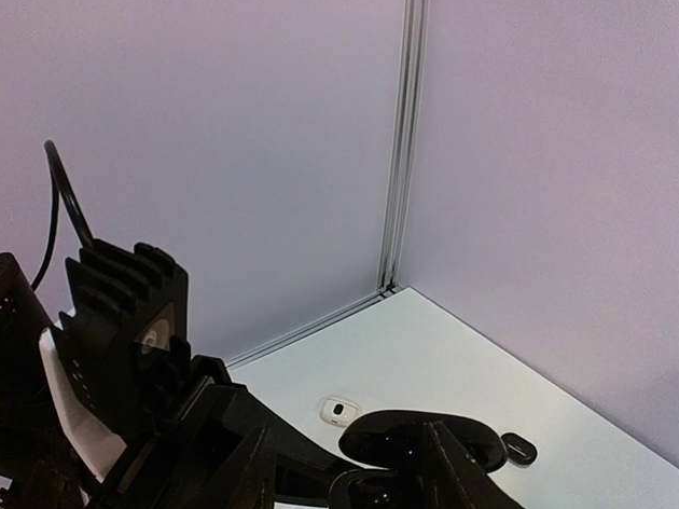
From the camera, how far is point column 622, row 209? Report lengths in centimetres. Approximately 41.9 centimetres.
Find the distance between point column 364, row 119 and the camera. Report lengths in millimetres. Close to 636 millimetres.
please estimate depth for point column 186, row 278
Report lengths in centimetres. Around 9.6 centimetres.
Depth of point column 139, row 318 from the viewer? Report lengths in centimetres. Maybe 7.6 centimetres.
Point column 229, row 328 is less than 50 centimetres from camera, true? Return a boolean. False
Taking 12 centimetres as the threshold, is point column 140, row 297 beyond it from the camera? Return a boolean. False
